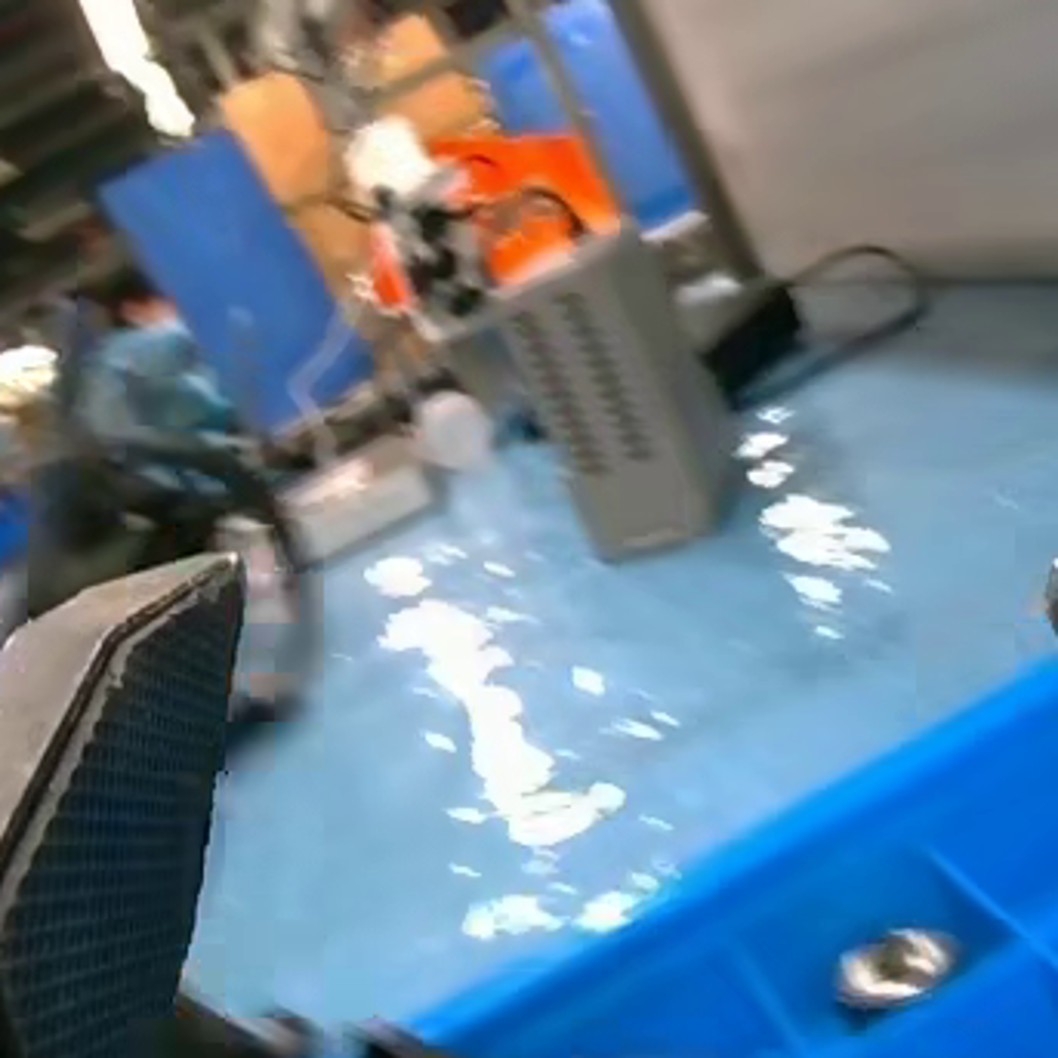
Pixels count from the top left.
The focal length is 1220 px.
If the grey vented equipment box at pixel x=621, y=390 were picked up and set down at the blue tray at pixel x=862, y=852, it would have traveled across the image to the right.
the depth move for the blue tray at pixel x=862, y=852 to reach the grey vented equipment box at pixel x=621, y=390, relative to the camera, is farther
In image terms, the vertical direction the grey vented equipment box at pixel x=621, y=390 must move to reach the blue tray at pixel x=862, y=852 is down.
